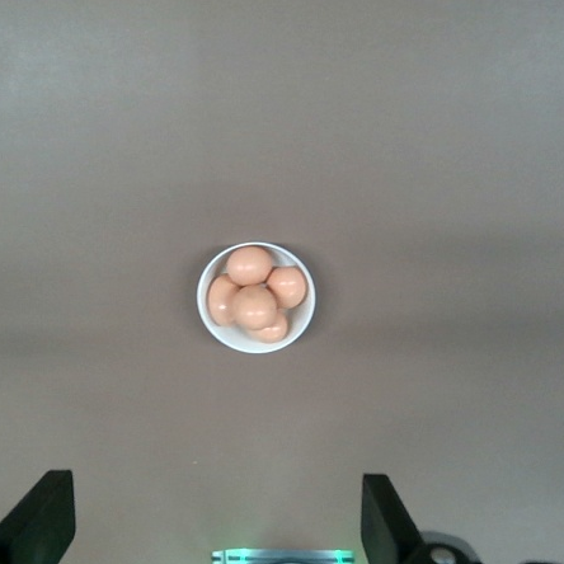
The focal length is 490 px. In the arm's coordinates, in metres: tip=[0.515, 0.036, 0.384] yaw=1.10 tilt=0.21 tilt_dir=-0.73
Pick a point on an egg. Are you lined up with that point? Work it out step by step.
Egg: pixel (249, 264)
Where the gripper would land: (258, 258)
Error right in the picture ≈ -0.008 m
Error up in the picture ≈ -0.005 m
Picture right, in the arm's axes = (cos(yaw), sin(yaw)) = (cos(1.10), sin(1.10)) = (0.454, 0.891)
Picture up, in the arm's axes = (-sin(yaw), cos(yaw)) = (-0.891, 0.454)
Move = error right × picture right + error up × picture up = -0.008 × (0.454, 0.891) + (-0.005) × (-0.891, 0.454) = (0.001, -0.009) m
New position = tip + move = (0.515, 0.036) + (0.001, -0.009) = (0.516, 0.027) m
Length of the move = √(0.001² + (-0.009)²) = 0.009 m
Lined up (within 0.02 m)? 0.009 < 0.02, so yes
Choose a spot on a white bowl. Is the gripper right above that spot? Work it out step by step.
White bowl: pixel (235, 338)
Where the gripper would land: (258, 258)
Error right in the picture ≈ -0.025 m
Error up in the picture ≈ -0.088 m
Picture right, in the arm's axes = (cos(yaw), sin(yaw)) = (cos(1.10), sin(1.10)) = (0.454, 0.891)
Picture up, in the arm's axes = (-sin(yaw), cos(yaw)) = (-0.891, 0.454)
Move = error right × picture right + error up × picture up = -0.025 × (0.454, 0.891) + (-0.088) × (-0.891, 0.454) = (0.067, -0.062) m
New position = tip + move = (0.515, 0.036) + (0.067, -0.062) = (0.582, -0.026) m
Length of the move = √(0.067² + (-0.062)²) = 0.091 m
Lined up (within 0.02 m)? 0.091 ≥ 0.02, so no
